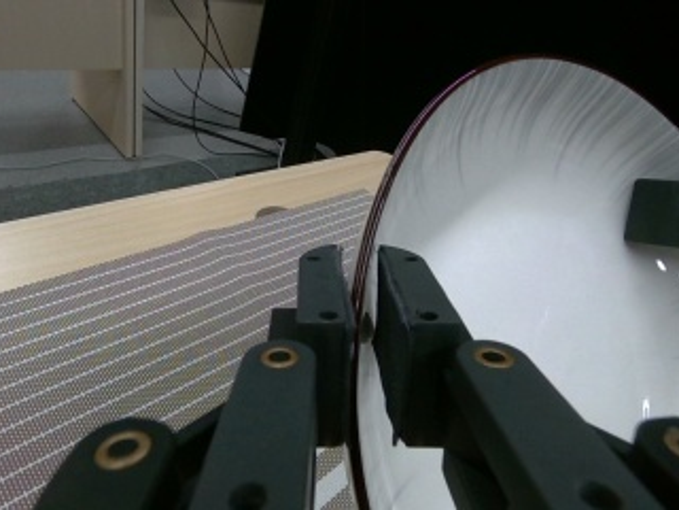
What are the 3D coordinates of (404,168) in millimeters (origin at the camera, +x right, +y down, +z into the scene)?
(18, -24, 131)

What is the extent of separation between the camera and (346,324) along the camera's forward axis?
0.262ft

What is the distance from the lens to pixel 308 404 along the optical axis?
0.197 feet

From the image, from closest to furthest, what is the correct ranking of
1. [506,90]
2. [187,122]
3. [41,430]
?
[506,90], [41,430], [187,122]

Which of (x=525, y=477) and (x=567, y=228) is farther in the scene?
(x=567, y=228)

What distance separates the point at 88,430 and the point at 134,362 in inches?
1.95

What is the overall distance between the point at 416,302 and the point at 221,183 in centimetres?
42.9

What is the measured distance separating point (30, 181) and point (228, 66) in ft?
2.577

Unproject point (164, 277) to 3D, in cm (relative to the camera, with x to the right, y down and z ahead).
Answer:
(-13.5, 1.7, 35.0)

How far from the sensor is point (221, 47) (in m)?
1.639

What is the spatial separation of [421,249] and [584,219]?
7.7cm

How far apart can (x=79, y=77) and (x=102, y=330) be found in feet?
6.043

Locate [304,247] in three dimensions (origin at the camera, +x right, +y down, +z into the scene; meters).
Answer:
(-0.033, -0.007, 0.427)

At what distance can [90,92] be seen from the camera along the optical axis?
171.4 centimetres

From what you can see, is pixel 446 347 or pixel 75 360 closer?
pixel 446 347

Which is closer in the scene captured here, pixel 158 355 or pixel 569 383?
pixel 569 383

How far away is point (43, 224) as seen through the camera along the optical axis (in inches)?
14.19

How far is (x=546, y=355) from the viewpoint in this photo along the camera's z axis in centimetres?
17.4

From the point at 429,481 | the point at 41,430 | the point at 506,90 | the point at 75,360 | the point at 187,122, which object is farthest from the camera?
the point at 187,122

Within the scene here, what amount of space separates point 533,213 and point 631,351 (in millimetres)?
69

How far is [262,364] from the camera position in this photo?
68 mm

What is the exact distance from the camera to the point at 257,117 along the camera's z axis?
5.517 feet

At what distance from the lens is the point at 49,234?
35.2 cm
